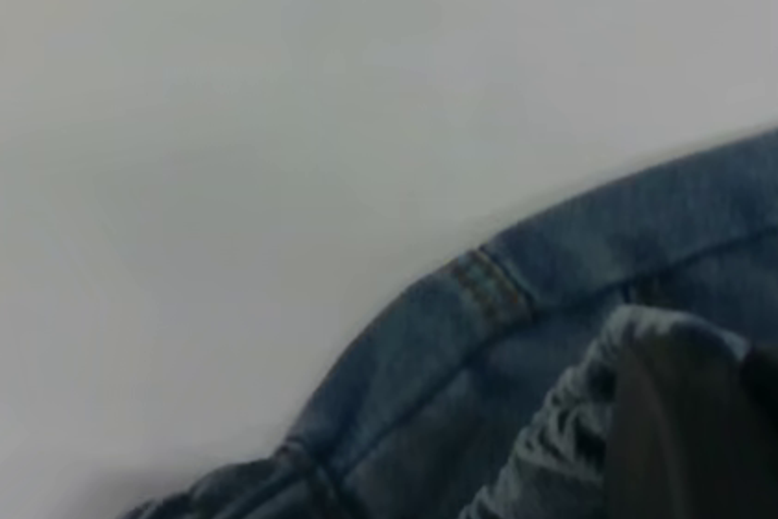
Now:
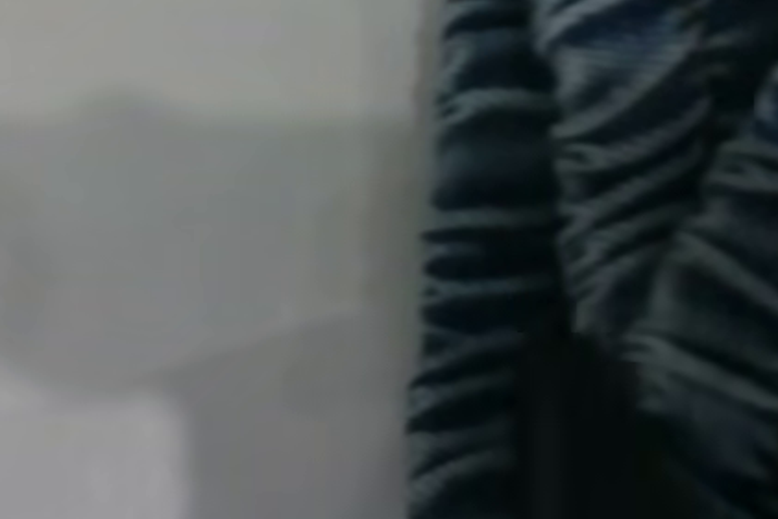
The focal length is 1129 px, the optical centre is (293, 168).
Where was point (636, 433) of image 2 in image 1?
on the gripper
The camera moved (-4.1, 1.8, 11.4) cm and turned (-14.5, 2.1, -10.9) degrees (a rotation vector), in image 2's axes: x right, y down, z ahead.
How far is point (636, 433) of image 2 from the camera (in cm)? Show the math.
In image 1: it moves with the camera, so can't triangulate
Depth by eye ≈ 10.2 cm
